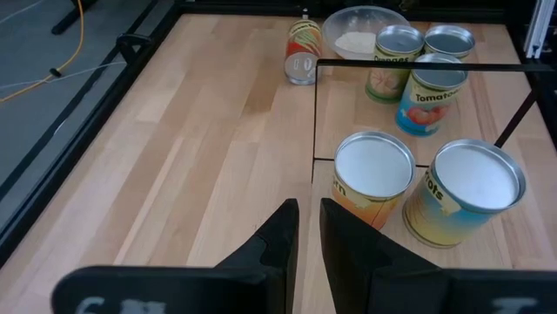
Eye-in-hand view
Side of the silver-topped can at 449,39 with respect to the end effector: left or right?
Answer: right
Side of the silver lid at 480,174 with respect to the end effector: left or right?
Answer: right
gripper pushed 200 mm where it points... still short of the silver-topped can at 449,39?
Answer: yes
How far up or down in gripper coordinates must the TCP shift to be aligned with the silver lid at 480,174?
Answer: 1.4 in down
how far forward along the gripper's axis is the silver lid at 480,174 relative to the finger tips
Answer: 4.7 in
